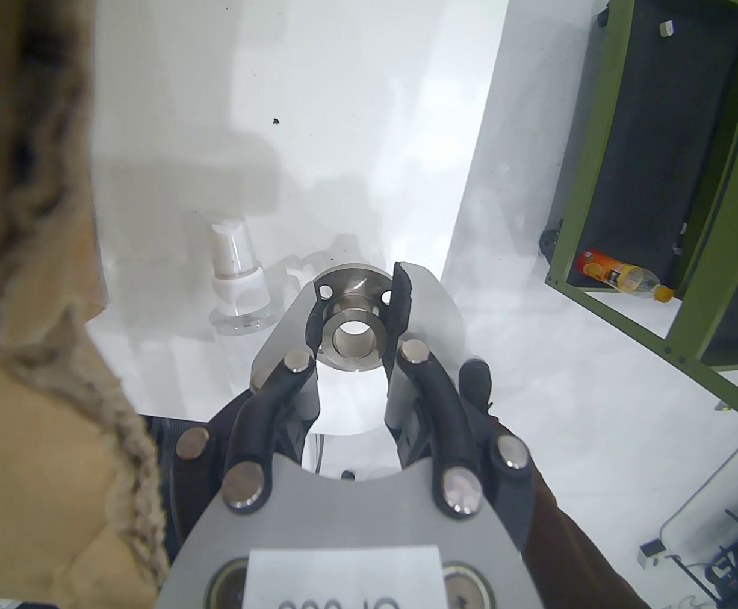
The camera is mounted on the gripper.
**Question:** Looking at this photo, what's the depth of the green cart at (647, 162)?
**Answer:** 0.611 meters

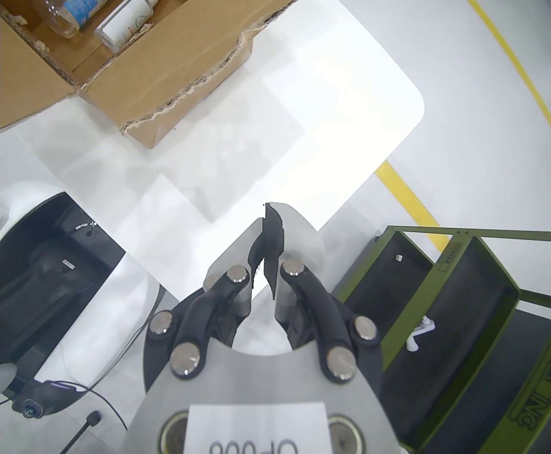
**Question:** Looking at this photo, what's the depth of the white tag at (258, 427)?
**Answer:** 0.045 meters

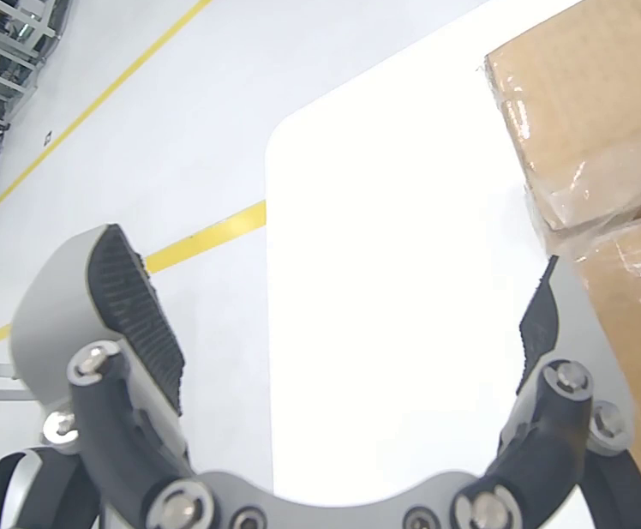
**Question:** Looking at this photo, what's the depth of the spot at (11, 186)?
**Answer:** 3.587 meters

